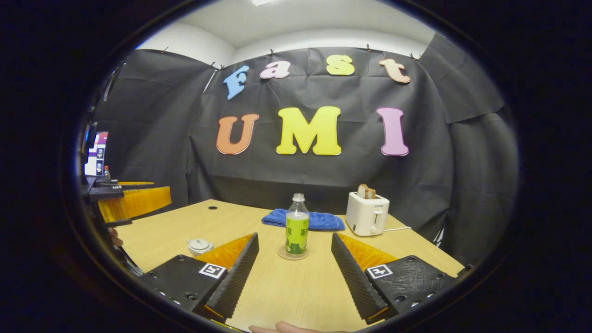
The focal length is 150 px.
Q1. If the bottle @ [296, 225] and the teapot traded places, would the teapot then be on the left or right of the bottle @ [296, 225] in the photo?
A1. Right

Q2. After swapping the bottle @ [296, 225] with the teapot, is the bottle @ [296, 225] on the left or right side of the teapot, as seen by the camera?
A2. Left

